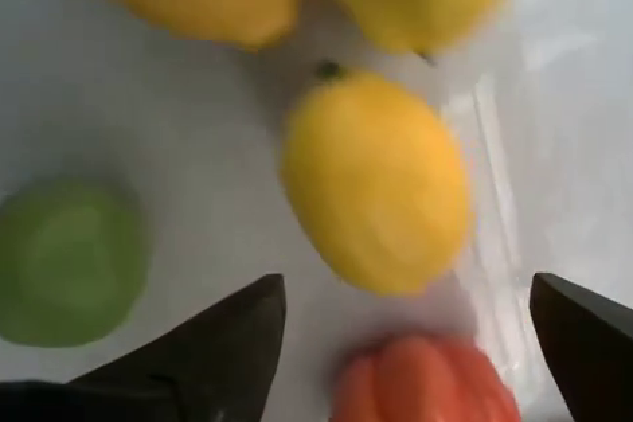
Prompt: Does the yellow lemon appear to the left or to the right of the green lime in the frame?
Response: Right

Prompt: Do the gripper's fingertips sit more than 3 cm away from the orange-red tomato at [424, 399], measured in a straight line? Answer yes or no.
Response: Yes

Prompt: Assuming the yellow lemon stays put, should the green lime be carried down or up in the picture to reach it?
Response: Up

